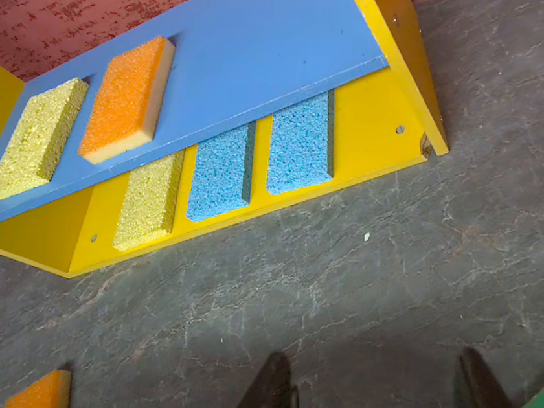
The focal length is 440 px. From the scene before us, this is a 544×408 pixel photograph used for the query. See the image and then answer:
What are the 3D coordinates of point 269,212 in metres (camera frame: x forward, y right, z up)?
(0.501, 0.002, -0.006)

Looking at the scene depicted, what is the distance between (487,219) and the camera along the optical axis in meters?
0.35

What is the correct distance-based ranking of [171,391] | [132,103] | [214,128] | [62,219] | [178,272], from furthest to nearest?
[62,219] > [178,272] > [171,391] > [132,103] > [214,128]

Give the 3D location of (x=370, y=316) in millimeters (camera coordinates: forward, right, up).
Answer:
(387, 88, -90)

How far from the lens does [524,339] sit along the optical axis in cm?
30.8

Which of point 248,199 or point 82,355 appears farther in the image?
point 82,355

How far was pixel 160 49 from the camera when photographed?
0.45 meters

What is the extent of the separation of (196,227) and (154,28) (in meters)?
0.22

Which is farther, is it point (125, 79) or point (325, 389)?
point (125, 79)

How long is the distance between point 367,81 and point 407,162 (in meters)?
0.12

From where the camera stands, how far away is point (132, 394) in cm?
50.8

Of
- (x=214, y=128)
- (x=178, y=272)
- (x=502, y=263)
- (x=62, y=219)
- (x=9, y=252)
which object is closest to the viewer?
(x=502, y=263)

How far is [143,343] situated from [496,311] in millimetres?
369

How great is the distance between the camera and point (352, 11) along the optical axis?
34.1 centimetres

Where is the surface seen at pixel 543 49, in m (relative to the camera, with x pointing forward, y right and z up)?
(0.380, 0.274, 0.143)

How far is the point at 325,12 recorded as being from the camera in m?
0.36

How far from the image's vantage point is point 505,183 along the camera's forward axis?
1.169 feet

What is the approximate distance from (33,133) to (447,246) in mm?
441

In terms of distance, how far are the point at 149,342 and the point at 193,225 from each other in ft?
0.39

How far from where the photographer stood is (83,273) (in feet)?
2.10

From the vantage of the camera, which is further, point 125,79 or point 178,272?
point 178,272

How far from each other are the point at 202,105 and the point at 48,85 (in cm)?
29.5

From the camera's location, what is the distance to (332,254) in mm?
434
